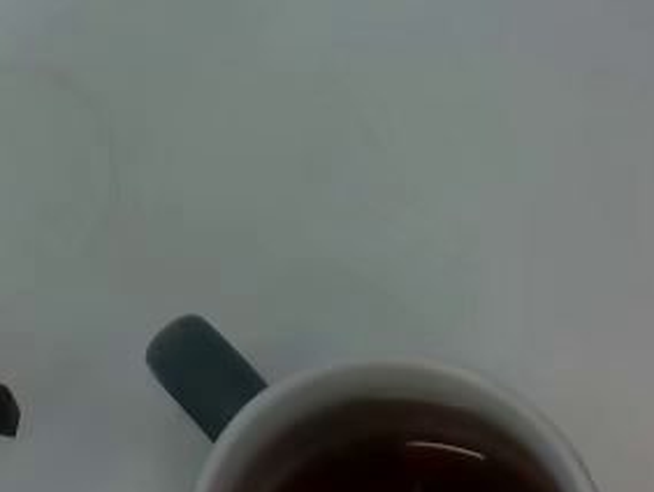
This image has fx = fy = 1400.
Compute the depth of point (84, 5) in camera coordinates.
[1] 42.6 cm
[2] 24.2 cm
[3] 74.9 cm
[1]
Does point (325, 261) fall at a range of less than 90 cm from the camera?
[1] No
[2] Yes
[2]
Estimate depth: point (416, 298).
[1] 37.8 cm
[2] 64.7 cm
[1]
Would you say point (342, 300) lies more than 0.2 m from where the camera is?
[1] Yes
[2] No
[1]
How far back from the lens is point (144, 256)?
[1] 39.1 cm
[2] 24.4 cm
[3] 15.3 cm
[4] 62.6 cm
[1]
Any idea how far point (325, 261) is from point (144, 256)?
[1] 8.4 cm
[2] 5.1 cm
[2]
